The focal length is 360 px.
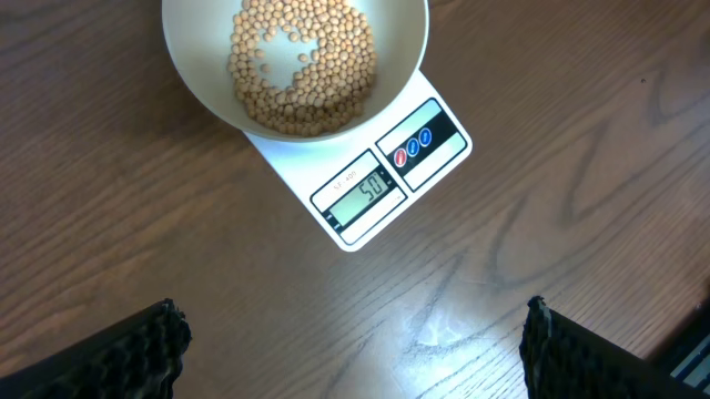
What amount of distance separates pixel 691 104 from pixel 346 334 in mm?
410

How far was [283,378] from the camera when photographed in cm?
31.1

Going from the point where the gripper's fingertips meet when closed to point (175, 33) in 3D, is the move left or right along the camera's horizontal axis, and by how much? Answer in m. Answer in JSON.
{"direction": "left", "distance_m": 0.113}

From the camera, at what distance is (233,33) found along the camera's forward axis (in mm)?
280

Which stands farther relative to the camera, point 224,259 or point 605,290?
point 605,290

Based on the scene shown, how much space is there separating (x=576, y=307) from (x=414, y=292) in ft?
0.514

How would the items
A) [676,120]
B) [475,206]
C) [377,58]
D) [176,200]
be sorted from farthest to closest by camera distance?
[676,120], [475,206], [176,200], [377,58]

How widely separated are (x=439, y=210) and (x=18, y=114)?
1.231 ft

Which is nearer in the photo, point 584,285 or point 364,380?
point 364,380

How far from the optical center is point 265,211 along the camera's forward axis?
0.317m

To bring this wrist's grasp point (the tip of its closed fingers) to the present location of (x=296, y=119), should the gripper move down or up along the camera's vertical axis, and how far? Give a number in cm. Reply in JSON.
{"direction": "up", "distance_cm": 9.6}

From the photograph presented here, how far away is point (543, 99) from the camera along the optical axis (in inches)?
13.64

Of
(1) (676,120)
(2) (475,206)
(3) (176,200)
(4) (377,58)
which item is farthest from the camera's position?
(1) (676,120)

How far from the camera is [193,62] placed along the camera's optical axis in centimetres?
23.7

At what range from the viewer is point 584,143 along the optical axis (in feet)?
1.140

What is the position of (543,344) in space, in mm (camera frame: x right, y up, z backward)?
(46, -36, -90)

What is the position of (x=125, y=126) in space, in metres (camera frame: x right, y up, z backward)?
(-0.202, 0.064, -0.311)

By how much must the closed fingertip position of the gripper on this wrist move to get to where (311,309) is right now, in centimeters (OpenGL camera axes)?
(-4.0, -6.3, -22.1)

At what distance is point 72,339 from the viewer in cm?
29.8

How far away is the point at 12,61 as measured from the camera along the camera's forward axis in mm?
307

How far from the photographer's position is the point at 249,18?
28.1 centimetres

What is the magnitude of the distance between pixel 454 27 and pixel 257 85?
0.647 feet

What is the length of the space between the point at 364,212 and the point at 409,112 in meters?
0.095

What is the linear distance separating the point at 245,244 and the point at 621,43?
414 millimetres

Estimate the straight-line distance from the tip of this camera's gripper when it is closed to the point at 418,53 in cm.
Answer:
19.2

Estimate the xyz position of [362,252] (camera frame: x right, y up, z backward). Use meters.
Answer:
(0.004, -0.047, -0.323)

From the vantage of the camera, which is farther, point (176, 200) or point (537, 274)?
point (537, 274)
